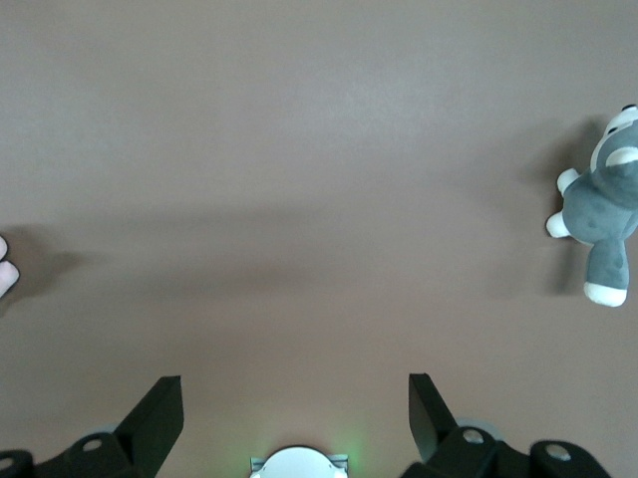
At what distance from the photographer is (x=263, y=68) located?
0.576 metres

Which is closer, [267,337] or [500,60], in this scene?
[500,60]

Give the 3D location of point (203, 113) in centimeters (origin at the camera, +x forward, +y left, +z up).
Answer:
(59.1, 18.1, 19.6)

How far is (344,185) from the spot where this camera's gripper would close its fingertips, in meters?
0.480

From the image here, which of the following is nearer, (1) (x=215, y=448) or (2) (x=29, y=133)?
(2) (x=29, y=133)

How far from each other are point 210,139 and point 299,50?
0.625ft

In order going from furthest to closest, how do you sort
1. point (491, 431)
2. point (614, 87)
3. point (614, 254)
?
point (491, 431)
point (614, 87)
point (614, 254)

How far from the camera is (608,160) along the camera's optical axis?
1.620ft

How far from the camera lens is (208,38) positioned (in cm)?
56.6

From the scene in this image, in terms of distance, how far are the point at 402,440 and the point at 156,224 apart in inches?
23.57

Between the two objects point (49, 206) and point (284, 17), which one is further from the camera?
point (49, 206)

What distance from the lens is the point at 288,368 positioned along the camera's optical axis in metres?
0.694

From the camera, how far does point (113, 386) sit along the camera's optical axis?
0.700m

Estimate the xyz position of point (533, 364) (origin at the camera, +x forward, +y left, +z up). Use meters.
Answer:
(0.696, -0.386, -0.227)

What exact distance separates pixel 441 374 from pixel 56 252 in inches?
27.60

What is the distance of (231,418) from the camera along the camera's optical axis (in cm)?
71.7

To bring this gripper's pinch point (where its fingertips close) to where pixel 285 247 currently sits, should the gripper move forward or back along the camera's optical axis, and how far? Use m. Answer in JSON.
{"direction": "forward", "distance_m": 0.477}

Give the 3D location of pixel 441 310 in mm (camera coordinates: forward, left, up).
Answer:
(670, -208, -121)

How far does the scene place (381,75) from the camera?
580mm

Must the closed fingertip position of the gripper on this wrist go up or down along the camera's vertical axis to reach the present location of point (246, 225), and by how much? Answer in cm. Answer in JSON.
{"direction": "up", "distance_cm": 8.4}

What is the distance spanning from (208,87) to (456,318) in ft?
1.825

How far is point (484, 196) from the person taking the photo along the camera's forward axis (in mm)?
624

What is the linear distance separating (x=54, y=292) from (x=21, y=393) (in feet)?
0.714

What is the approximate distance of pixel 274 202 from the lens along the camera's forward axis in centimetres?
62.4

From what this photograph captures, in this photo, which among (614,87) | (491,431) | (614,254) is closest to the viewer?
(614,254)

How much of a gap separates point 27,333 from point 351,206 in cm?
60.9

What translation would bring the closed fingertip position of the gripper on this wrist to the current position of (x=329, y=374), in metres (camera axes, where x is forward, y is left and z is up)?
(0.534, -0.025, -0.184)
